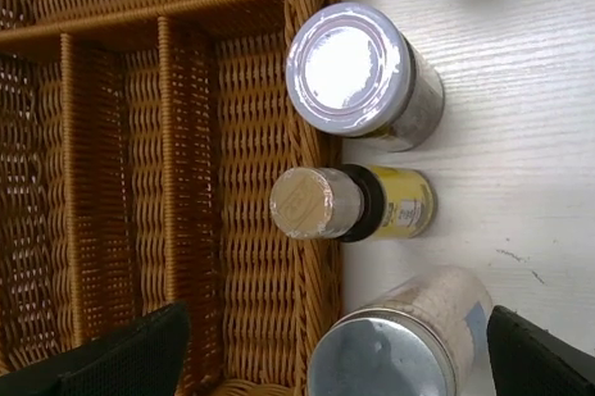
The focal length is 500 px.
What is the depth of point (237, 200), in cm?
36.5
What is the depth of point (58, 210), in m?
0.427
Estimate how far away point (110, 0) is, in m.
0.389
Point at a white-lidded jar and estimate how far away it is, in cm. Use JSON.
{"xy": [359, 82], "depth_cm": 23.5}
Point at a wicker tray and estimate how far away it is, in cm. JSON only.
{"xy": [134, 128], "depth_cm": 39.3}
